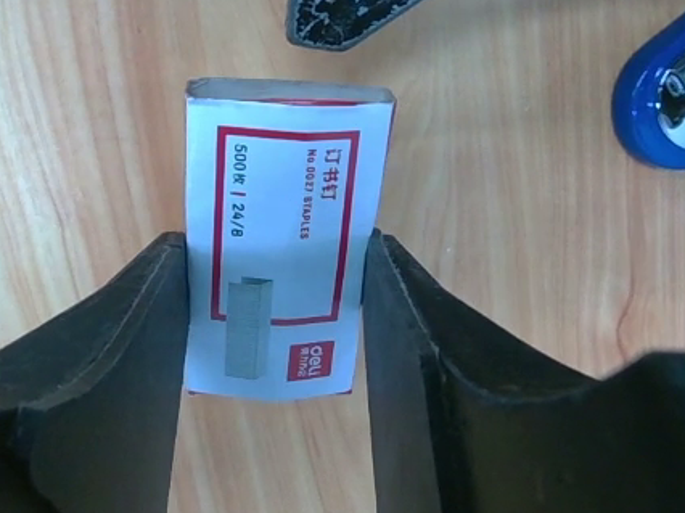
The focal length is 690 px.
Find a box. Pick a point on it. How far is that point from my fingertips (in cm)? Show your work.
Where the fingertips would meet: at (243, 255), depth ~ 14.9 cm
Box: at (290, 139), depth ~ 12.7 cm
Forward = object depth - fingertip depth = 12.7 - 14.9 = -2.2 cm
Right of the fingertips ~ 0.9 cm
Down from the fingertips ~ -2.4 cm
Straight-line distance = sqrt(forward**2 + right**2 + down**2) = sqrt((-2.2)**2 + 0.9**2 + (-2.4)**2) = 3.4 cm
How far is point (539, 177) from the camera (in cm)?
18.9
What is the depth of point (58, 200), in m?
0.17
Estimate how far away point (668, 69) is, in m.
0.18
